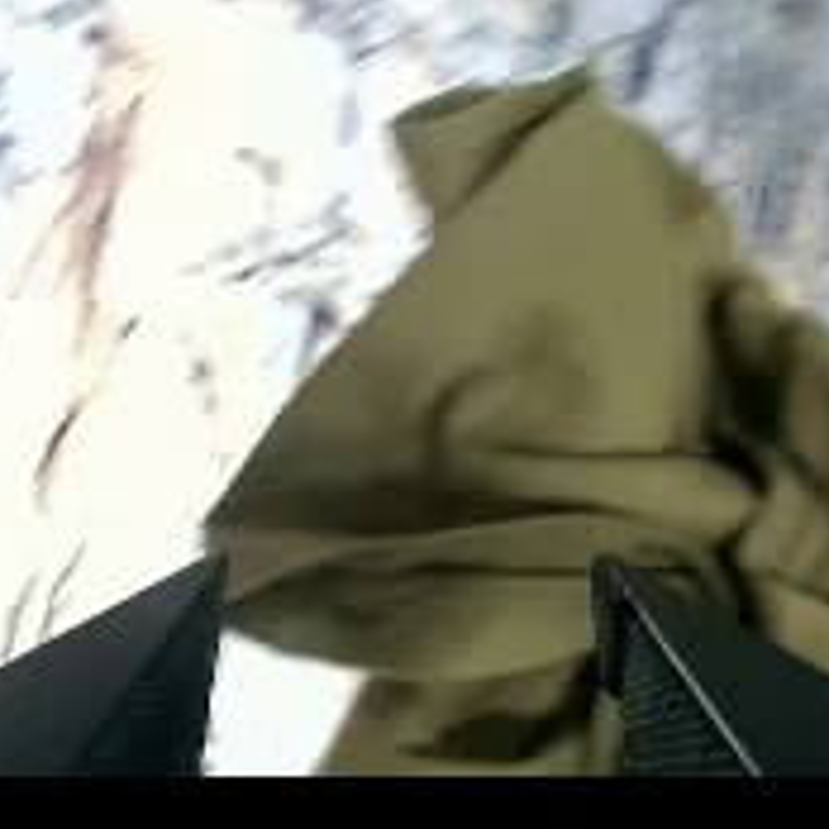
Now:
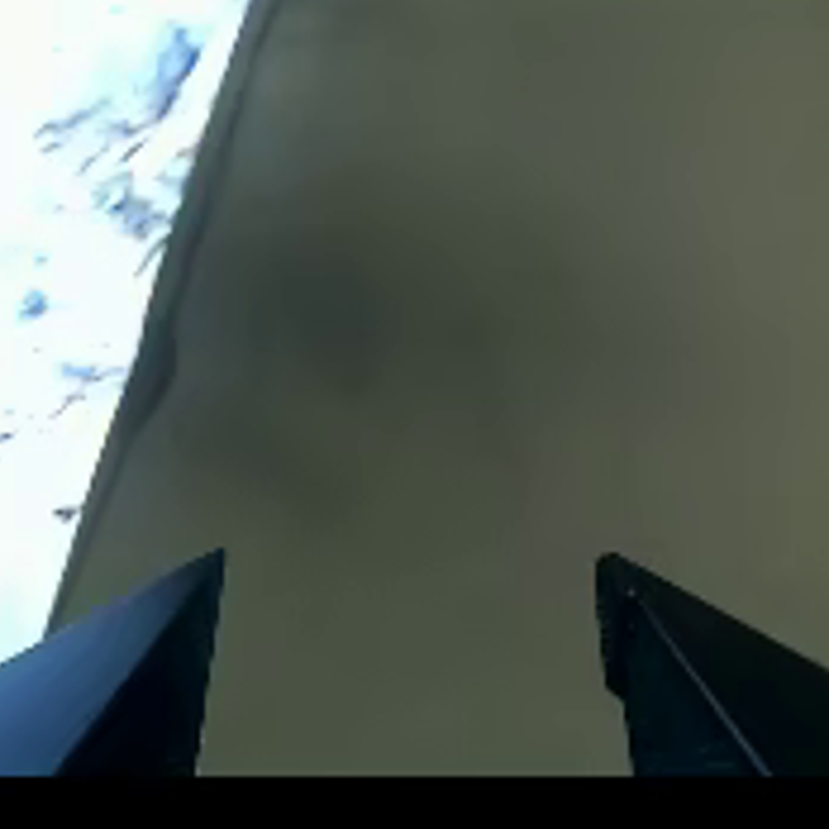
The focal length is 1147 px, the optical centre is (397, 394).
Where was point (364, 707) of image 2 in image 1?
out of view
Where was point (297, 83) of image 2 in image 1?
out of view
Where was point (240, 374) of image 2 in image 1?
out of view
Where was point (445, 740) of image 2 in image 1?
out of view
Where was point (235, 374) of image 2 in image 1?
out of view
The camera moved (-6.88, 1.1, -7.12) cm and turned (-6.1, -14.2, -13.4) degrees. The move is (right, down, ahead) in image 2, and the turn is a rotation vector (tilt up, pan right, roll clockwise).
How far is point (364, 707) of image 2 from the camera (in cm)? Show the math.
Same point in image 1: out of view, so can't triangulate
Depth by eye ≈ 34.7 cm
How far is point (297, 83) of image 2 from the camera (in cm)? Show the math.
Same point in image 1: out of view, so can't triangulate
Depth by eye ≈ 28.7 cm
